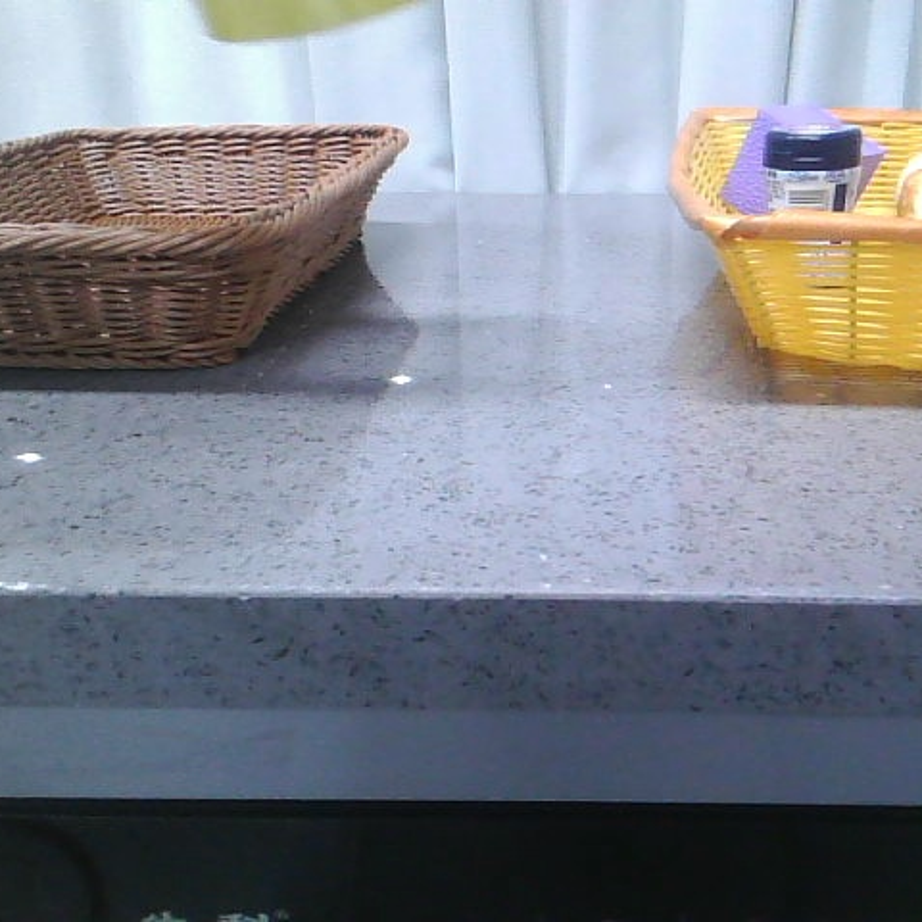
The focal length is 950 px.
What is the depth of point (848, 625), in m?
0.252
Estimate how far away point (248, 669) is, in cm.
26.2
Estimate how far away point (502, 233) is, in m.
0.850
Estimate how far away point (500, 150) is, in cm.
82.1
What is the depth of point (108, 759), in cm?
29.8
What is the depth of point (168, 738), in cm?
29.5
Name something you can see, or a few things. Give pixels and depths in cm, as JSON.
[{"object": "small dark-capped jar", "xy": [815, 169], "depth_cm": 46.9}, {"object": "purple box", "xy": [746, 193], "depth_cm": 57.9}, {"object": "yellow plastic woven basket", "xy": [886, 289], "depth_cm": 34.7}]
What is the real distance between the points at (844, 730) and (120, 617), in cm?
21.3
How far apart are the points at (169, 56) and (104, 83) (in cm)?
6.0
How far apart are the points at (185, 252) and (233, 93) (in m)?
0.561
